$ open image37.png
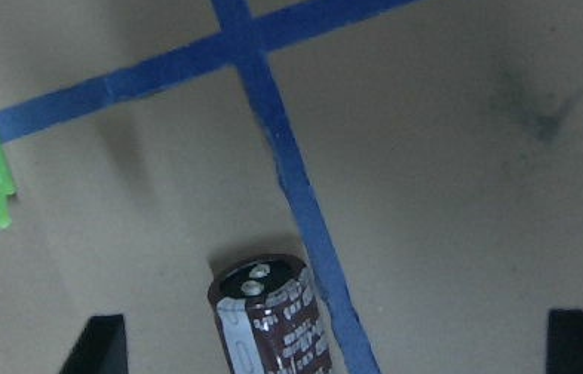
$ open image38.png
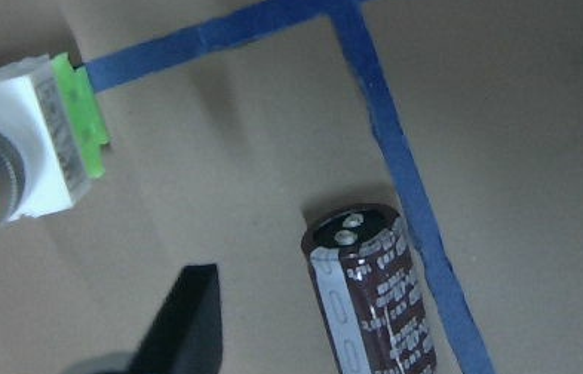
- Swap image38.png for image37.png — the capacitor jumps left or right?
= left
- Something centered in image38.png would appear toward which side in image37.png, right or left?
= left
